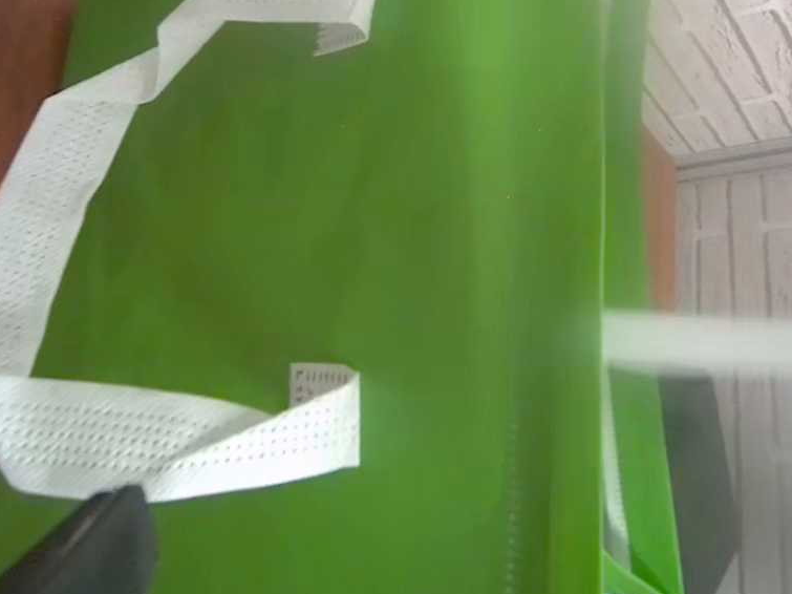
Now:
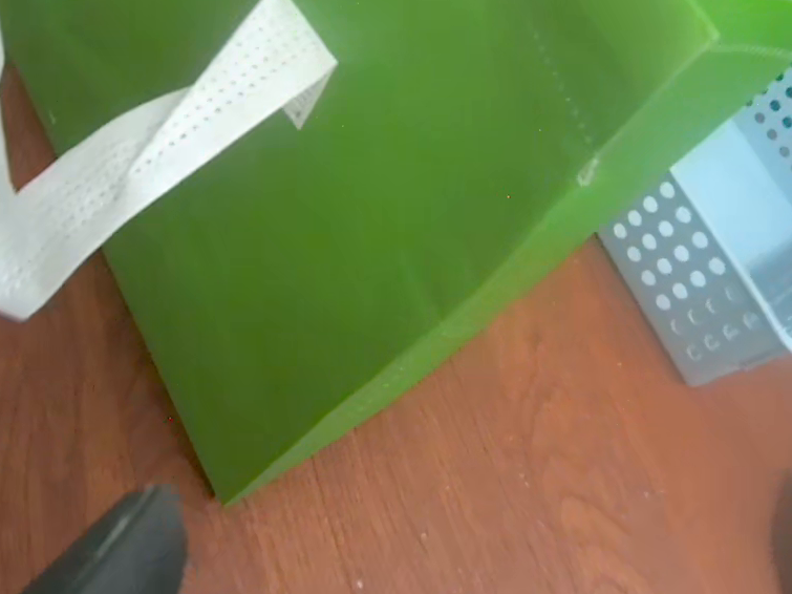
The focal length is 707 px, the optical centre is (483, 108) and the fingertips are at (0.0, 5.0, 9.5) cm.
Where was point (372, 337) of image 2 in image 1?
out of view
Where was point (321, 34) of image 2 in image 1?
[361, 438]
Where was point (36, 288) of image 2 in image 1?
[42, 477]
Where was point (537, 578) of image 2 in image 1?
out of view
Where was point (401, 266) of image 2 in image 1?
out of view
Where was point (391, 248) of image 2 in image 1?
out of view
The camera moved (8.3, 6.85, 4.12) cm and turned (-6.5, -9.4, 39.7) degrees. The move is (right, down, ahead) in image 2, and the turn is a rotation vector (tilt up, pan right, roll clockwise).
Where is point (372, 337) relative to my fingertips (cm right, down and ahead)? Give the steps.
In image 1: out of view, so can't triangulate
Depth by eye ≈ 16.3 cm
Right of the camera ≈ -2.5 cm
Down from the camera ≈ 4.9 cm
From the fingertips = (right, down, depth) − fingertips = (-2.5, 4.9, 16.3) − (0.0, 5.0, 9.5) = (-2.5, -0.1, 6.8) cm
Between the fingers? no
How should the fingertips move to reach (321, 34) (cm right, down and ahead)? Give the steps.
In image 1: (361, 438)
Lens distortion: small
With the camera's turn undone = (361, 438) rotated by (6.5, 9.4, -39.7) degrees = (675, 317)
Parallax in x = 675 − 321 = 354 px
Pixels from centre = 675 − 483 = 192 px
Depth = (focal length × move right − pixels from centre × move ahead) / parallax = (707 × 8.3 − 192 × 4.12) / 354 = (5868.1 − 791.04) / 354 = 5077.06 / 354 = 14.3 cm
Right of the camera = (x − centre x) × depth / focal length = (321 − 483) × 14.3 / 707 = -3.3 cm
Down from the camera = (y − centre y) × depth / focal length = (34 − 108) × 14.3 / 707 = -1.5 cm
From the fingertips = (right, down, depth) − fingertips = (-3.3, -1.5, 14.3) − (0.0, 5.0, 9.5) = (-3.3, -6.5, 4.8) cm
Between the fingers? no
